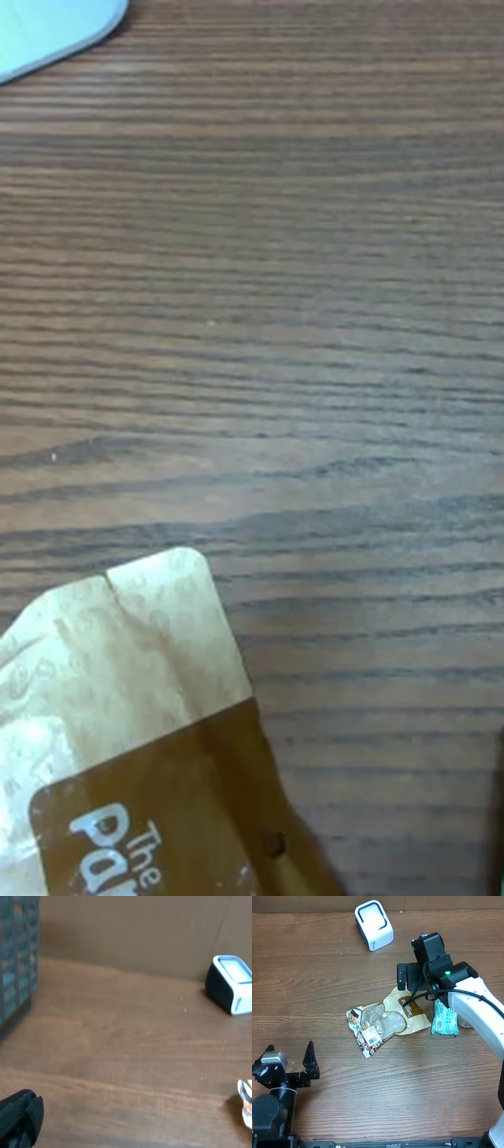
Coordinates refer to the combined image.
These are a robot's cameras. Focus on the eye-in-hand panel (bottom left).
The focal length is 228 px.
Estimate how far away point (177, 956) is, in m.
0.579
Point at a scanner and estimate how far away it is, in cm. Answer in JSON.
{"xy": [234, 982], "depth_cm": 46.6}
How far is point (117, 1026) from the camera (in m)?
0.390
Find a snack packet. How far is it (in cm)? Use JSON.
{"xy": [251, 1099], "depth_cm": 26.7}
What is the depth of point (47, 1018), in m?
0.376
